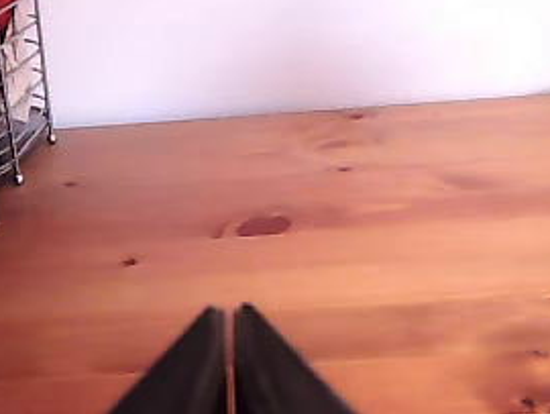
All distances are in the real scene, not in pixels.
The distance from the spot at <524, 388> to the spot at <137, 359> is 192 millimeters.
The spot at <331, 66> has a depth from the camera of 775 millimeters.
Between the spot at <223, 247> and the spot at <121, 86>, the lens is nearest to the spot at <223, 247>.
